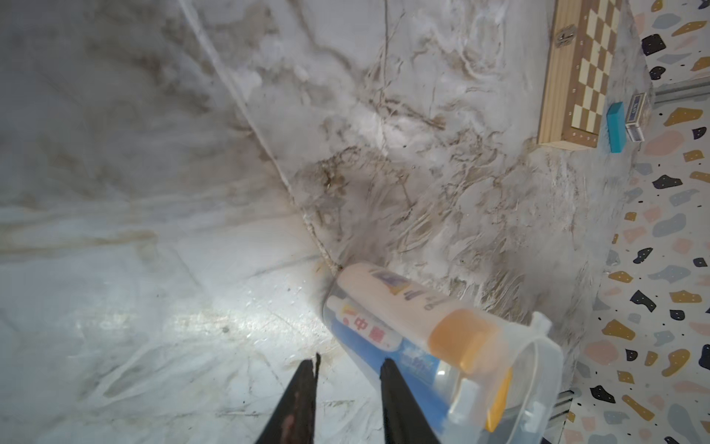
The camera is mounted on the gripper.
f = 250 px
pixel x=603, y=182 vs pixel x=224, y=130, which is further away pixel x=603, y=182
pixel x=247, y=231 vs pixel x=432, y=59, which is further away pixel x=432, y=59
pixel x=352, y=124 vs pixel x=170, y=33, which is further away pixel x=352, y=124
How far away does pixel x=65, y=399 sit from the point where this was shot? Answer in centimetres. 14.1
